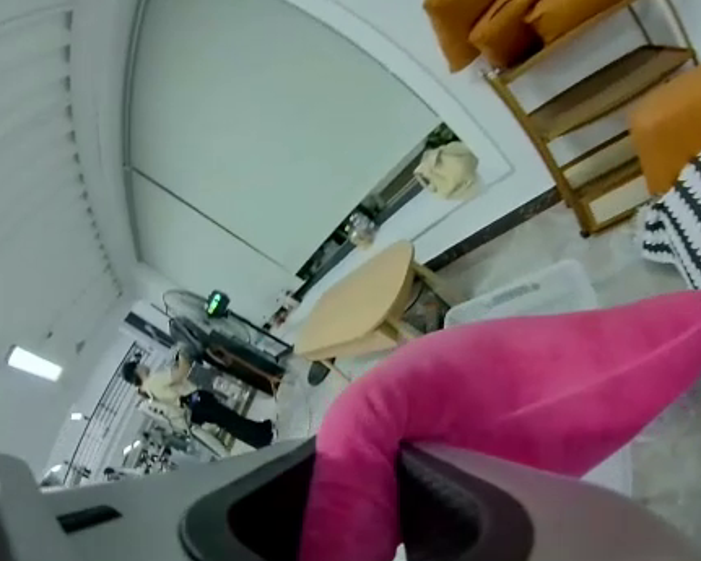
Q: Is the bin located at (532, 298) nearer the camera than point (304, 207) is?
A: Yes
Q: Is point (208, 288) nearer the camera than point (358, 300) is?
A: No
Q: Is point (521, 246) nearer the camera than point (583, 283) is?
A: No
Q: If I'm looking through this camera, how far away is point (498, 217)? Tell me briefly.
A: 116.9 centimeters, roughly.
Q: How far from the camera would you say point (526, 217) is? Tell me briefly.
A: About 110.9 centimeters from the camera.
